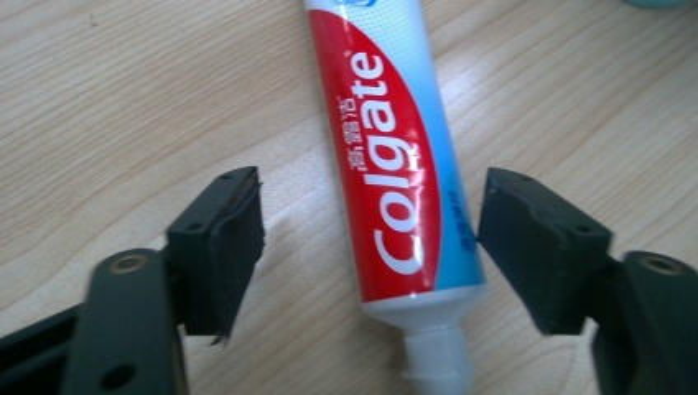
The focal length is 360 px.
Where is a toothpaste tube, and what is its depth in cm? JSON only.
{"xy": [414, 239], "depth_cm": 10.2}
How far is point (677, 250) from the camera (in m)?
0.138
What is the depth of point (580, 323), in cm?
7.5
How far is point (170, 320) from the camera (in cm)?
5.8
